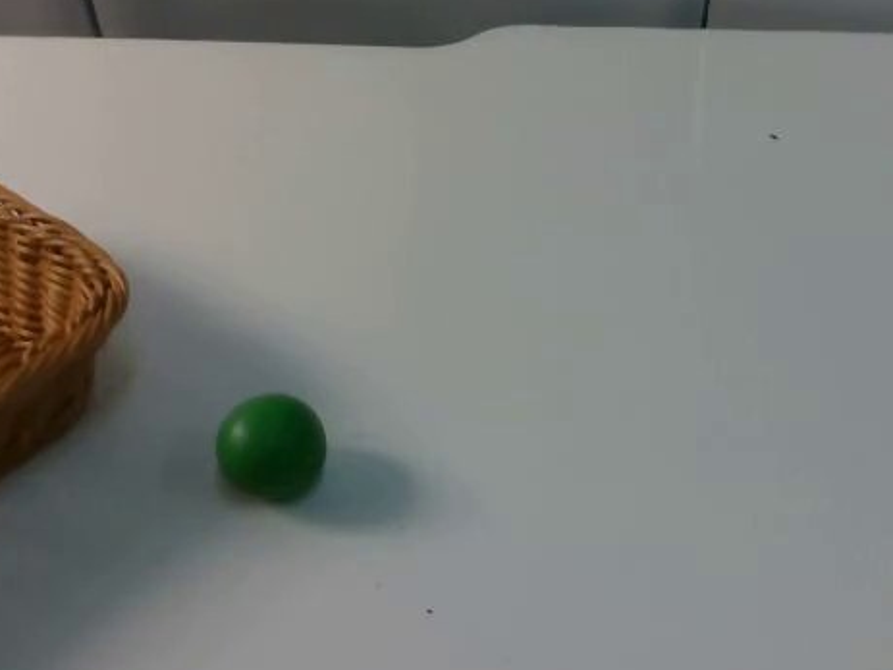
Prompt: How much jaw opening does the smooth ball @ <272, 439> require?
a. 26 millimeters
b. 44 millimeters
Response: b. 44 millimeters

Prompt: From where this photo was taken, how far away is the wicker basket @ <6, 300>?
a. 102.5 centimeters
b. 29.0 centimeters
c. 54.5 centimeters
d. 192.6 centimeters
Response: c. 54.5 centimeters

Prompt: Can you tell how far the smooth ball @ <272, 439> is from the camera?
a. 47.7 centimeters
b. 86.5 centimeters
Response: a. 47.7 centimeters

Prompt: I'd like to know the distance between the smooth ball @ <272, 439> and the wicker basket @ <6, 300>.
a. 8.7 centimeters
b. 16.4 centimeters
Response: b. 16.4 centimeters

